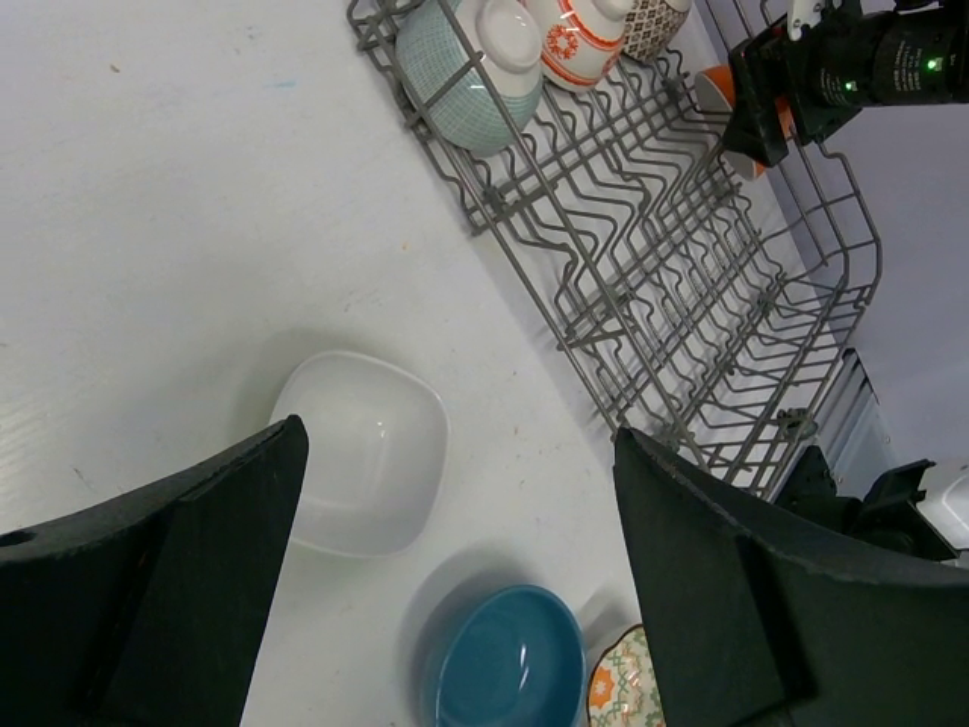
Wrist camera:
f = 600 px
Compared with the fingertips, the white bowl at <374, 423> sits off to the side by 2.4 in left.
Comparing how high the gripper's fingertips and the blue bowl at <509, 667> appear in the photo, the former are higher.
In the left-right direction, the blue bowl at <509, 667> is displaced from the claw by 0.9 in right.
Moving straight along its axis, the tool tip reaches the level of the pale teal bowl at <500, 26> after 12.9 in.
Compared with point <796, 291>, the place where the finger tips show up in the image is lower.
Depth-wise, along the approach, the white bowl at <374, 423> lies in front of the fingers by 4.8 in.
